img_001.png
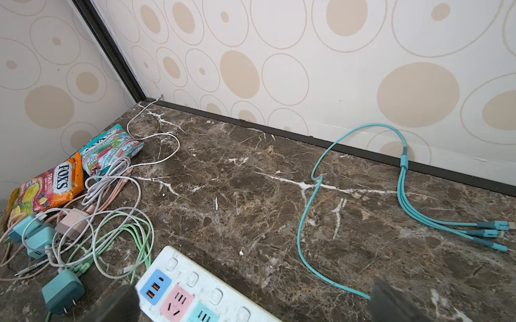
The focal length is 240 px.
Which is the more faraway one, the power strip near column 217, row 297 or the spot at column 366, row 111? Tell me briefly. The spot at column 366, row 111.
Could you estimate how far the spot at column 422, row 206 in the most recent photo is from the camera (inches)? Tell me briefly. Around 13.6 in.
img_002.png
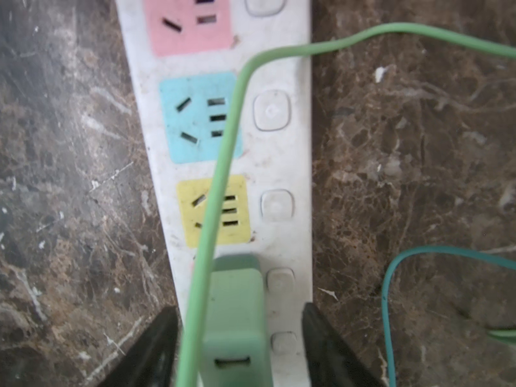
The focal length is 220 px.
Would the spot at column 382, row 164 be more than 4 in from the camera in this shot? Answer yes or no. yes
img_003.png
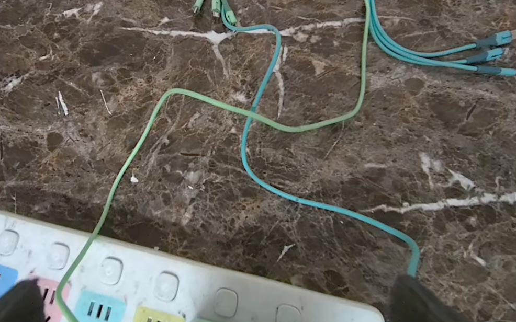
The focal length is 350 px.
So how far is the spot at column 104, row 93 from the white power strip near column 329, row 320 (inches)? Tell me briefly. About 9.9 in apart.
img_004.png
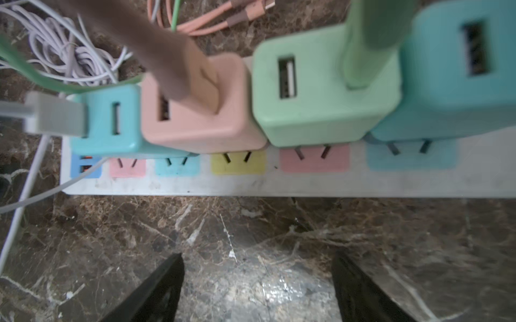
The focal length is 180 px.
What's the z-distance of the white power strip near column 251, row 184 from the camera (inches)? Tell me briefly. Roughly 4.0 in.
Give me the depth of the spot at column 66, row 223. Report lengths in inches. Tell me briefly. 7.2 in.
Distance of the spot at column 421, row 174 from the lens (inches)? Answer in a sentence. It's about 3.2 in away.
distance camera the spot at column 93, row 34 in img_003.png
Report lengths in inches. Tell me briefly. Roughly 13.1 in from the viewpoint.
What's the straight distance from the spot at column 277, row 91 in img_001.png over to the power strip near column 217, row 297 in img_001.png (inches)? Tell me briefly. roughly 14.6 in
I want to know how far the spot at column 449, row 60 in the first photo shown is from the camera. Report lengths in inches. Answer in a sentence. The camera is 12.1 in from the spot at column 449, row 60 in the first photo shown.
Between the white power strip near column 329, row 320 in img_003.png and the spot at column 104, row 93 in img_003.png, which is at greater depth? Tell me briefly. Probably the spot at column 104, row 93 in img_003.png.
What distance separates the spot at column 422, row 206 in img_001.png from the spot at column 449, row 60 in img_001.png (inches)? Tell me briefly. roughly 7.5 in
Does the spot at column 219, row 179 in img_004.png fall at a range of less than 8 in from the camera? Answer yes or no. yes
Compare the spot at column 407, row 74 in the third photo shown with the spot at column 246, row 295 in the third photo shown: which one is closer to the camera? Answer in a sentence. It looks like the spot at column 246, row 295 in the third photo shown is nearer.
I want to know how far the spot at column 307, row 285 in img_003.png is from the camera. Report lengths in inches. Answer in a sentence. Its depth is about 11.3 in.
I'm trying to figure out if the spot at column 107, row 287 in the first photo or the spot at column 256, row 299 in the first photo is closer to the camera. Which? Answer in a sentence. The nearer one is the spot at column 256, row 299 in the first photo.
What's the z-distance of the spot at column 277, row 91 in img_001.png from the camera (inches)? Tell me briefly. Looks like 19.5 in.
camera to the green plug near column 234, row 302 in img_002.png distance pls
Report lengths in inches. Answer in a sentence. That's 3.3 in.
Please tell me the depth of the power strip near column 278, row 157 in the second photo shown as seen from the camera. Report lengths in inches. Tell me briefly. Approximately 4.0 in.
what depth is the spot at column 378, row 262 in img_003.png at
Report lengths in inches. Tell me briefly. Estimated at 11.5 in.
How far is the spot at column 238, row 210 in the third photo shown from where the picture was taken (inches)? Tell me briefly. Roughly 11.7 in.
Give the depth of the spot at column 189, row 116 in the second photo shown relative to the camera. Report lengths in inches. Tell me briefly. Roughly 3.7 in from the viewpoint.
